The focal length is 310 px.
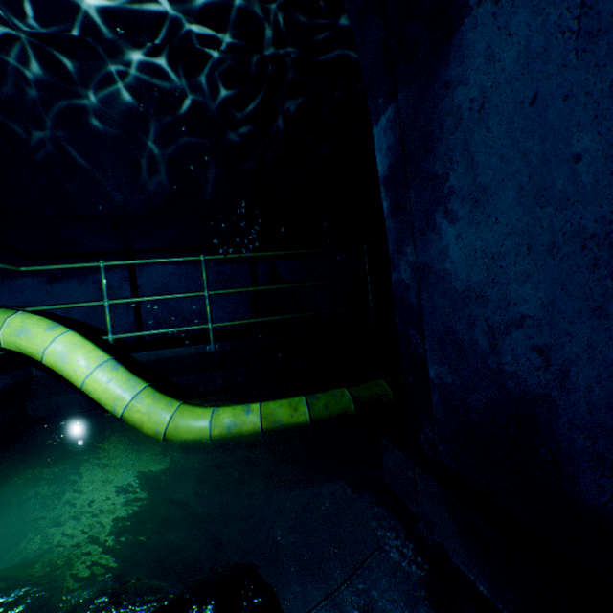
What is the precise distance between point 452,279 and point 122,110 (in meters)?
5.36

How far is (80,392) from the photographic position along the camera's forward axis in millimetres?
4129

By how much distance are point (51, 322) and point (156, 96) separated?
344 centimetres

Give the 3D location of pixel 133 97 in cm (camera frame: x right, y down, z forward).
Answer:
(-245, -296, 434)

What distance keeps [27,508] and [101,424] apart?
1508 millimetres

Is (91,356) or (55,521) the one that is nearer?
(55,521)

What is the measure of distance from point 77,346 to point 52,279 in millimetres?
2795

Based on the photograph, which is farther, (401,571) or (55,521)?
(55,521)

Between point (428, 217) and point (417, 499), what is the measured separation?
3.90ft

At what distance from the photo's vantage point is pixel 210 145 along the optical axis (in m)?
5.07

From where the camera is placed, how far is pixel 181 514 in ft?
6.67

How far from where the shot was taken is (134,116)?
14.9 ft

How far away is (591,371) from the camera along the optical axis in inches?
28.3

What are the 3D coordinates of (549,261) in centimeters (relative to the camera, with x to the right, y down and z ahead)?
(62, -11, 78)

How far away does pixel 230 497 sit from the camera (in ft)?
6.90

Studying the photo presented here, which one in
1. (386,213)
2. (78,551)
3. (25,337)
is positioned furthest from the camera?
(25,337)

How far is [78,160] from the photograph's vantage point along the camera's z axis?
473 centimetres

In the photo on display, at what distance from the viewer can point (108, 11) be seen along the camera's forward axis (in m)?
3.27

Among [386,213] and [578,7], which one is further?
[386,213]

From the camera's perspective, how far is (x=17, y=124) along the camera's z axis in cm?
428

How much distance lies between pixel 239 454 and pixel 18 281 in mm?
4743

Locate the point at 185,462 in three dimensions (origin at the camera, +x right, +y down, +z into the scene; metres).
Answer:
(-1.20, 1.54, 3.02)

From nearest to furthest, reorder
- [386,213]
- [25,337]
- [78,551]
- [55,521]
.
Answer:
[386,213], [78,551], [55,521], [25,337]
